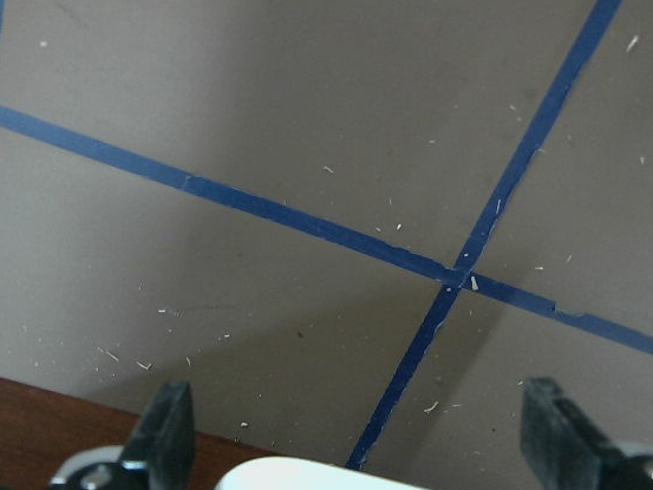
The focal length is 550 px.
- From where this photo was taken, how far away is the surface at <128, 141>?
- 254 millimetres
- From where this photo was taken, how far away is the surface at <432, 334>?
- 292 millimetres
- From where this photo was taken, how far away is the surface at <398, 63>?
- 237 millimetres
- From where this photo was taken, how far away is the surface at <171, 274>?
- 281 millimetres
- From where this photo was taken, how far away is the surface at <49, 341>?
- 300 millimetres
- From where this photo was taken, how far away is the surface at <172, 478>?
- 123 millimetres
